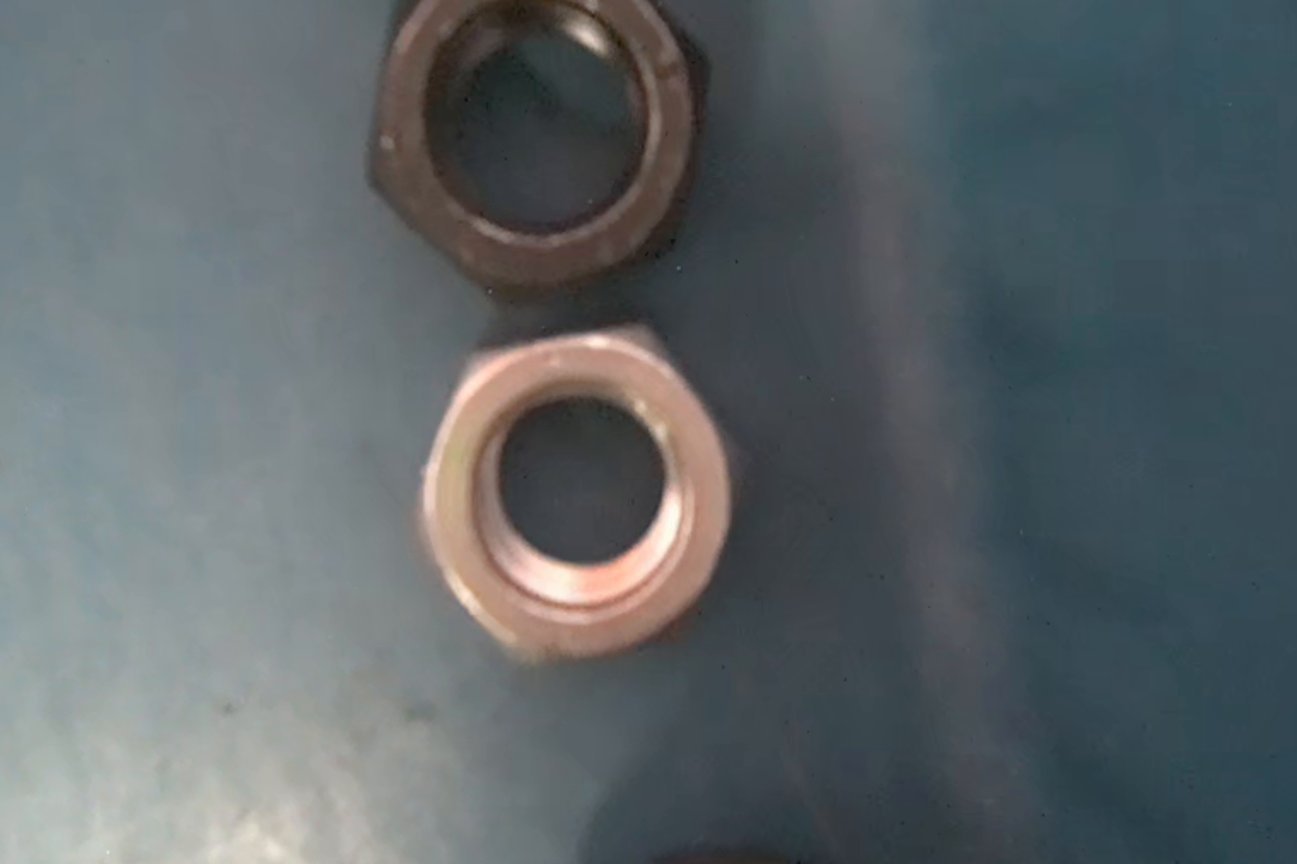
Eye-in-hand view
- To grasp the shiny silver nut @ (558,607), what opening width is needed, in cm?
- Just about 2.5cm.
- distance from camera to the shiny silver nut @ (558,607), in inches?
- Roughly 3.6in from the viewpoint.
